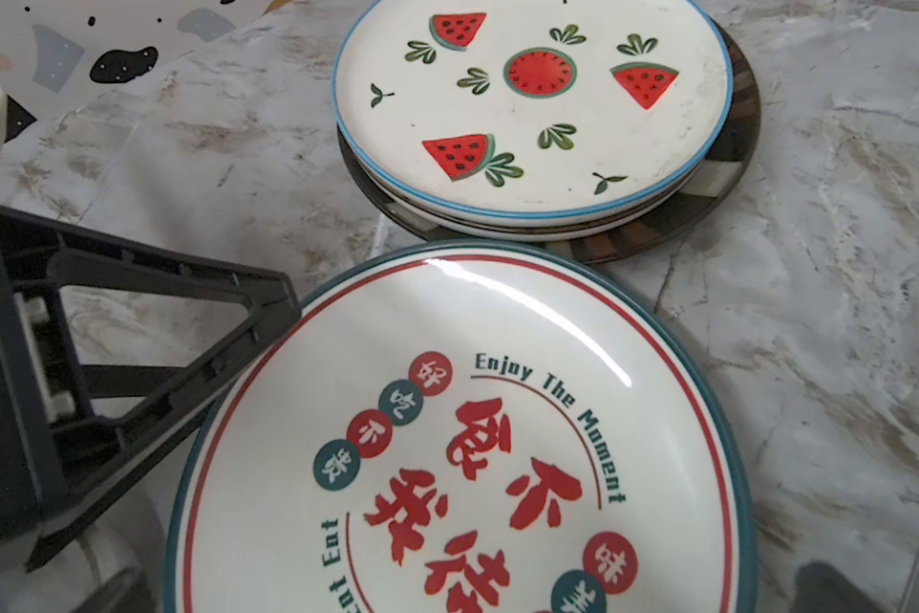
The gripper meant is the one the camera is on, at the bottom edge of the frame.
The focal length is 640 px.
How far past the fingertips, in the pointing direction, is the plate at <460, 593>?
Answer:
That'd be 8.4 centimetres.
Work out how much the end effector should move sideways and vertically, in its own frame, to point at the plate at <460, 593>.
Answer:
It's 0.3 centimetres left and 11.7 centimetres down in the gripper's frame.
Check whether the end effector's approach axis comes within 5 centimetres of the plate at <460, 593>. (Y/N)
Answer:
N
